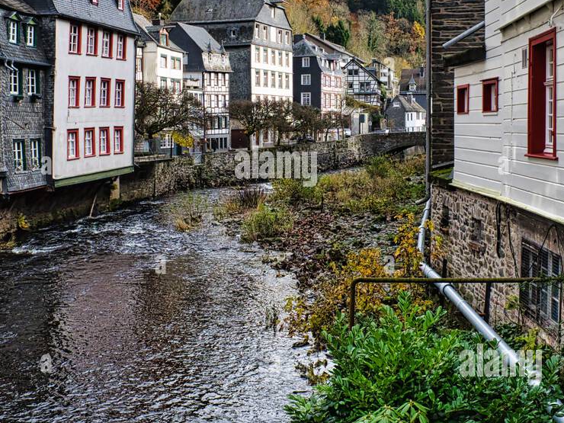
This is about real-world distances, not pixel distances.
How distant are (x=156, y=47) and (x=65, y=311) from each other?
3112 cm

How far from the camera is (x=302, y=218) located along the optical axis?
95.5 ft

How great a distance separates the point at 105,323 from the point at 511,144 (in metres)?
9.57

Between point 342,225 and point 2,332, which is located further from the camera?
point 342,225

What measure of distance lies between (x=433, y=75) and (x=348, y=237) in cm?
892

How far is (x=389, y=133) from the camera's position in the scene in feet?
184

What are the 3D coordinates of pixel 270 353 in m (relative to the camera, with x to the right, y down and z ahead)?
(-0.21, 2.62, 13.55)

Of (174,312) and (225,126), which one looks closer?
(174,312)

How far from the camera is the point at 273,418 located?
424 inches

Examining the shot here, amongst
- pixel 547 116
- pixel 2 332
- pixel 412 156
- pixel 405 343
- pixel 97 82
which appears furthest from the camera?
pixel 412 156

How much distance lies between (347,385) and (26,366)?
830 centimetres

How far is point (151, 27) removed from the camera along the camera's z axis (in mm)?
47123

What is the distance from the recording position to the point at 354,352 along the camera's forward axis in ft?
24.0

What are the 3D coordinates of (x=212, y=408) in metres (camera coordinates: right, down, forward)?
(-1.06, 3.00, 11.17)

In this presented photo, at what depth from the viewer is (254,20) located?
59.3m

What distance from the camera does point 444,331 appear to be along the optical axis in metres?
8.86

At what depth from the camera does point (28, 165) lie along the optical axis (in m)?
26.8

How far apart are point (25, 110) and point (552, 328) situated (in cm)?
2305

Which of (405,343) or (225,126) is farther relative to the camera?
(225,126)

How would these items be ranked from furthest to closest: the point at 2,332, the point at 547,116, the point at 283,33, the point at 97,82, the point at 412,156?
the point at 283,33, the point at 412,156, the point at 97,82, the point at 2,332, the point at 547,116

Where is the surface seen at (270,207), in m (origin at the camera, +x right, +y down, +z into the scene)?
(-0.50, -0.16, 30.50)

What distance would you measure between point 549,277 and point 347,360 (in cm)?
246

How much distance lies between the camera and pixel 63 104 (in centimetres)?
2873
